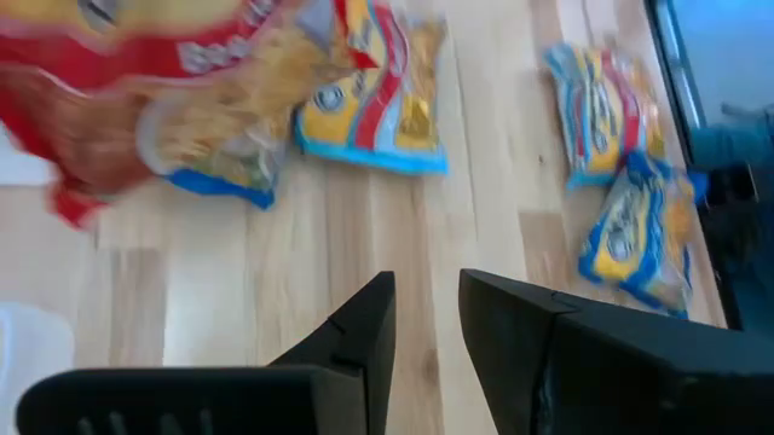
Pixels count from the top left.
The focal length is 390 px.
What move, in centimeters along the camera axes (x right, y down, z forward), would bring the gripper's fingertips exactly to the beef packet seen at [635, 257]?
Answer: (18.9, 1.0, 20.6)
